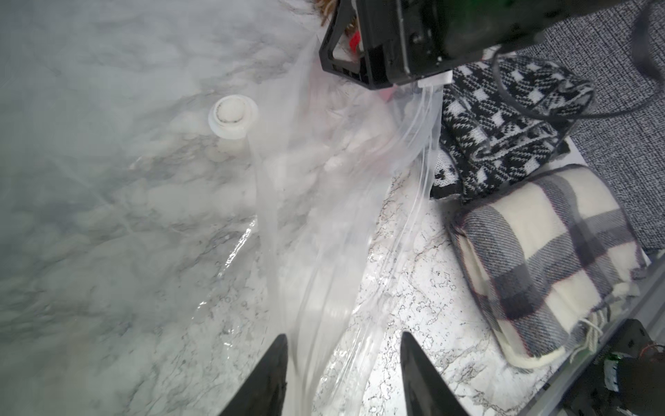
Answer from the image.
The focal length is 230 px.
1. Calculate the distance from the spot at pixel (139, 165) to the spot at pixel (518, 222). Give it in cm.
Around 40.5cm, point to point.
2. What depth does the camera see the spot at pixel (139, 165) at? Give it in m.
The camera is 0.230m from the spot at pixel (139, 165).
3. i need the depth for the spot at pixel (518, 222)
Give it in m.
Estimated at 0.261m.
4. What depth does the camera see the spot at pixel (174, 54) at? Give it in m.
0.267m.
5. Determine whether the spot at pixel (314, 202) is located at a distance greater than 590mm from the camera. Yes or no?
no
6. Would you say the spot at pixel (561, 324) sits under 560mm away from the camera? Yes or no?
yes
